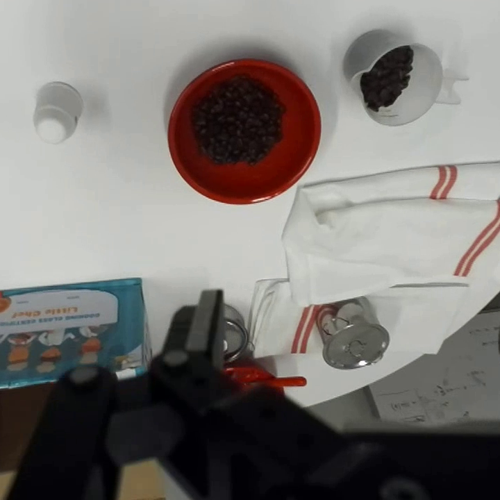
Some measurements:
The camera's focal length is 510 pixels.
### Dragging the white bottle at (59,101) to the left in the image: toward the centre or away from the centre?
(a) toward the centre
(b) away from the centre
(b)

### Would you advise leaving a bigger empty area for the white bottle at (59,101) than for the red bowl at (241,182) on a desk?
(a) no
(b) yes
(a)

